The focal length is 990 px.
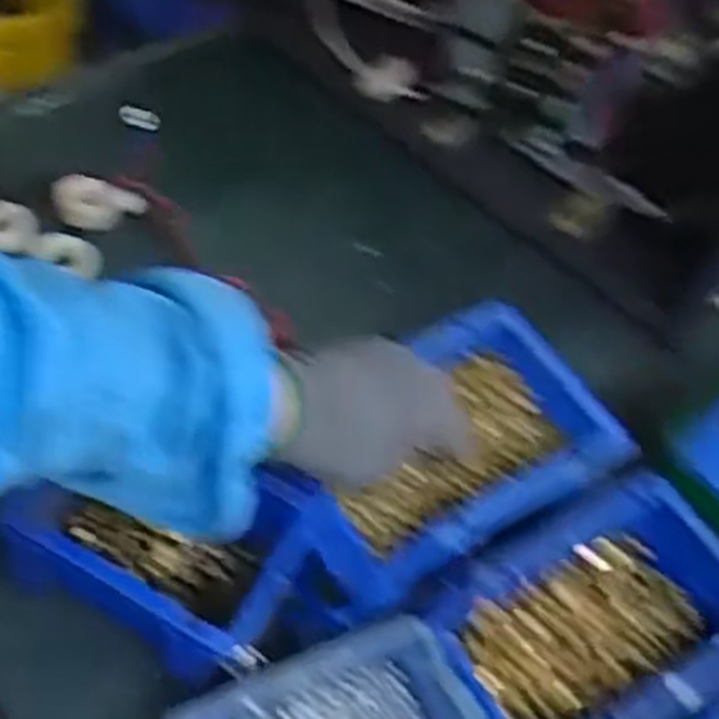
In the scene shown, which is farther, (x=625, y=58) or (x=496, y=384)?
(x=625, y=58)

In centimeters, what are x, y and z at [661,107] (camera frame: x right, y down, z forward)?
(19.8, -17.2, 71.9)

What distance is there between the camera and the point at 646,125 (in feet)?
2.424

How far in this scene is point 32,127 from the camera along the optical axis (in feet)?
2.469

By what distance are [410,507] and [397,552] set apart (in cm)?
4.1

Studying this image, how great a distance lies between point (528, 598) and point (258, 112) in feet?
1.531

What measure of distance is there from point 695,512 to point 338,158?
388mm

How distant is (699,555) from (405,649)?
18.3cm

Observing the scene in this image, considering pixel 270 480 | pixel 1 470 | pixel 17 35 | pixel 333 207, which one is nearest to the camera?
pixel 1 470

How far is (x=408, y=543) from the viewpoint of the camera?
0.552 m

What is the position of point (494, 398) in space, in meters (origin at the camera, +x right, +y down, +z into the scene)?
(0.080, 0.024, 0.643)

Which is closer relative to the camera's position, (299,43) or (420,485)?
(420,485)

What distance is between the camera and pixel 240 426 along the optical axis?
0.426 m

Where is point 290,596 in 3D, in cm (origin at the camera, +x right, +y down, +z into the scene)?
(-3.9, 12.8, 53.9)

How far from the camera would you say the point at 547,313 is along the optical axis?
74.7cm

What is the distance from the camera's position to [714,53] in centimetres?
65.6

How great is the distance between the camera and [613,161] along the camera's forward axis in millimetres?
776

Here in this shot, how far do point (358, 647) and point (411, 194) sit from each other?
386mm

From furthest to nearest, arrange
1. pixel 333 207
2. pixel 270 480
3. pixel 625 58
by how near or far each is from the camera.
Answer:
pixel 333 207, pixel 625 58, pixel 270 480

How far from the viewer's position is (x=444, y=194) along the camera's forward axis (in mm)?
784

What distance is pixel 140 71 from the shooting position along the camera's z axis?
33.68 inches

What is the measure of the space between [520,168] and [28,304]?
21.84 inches
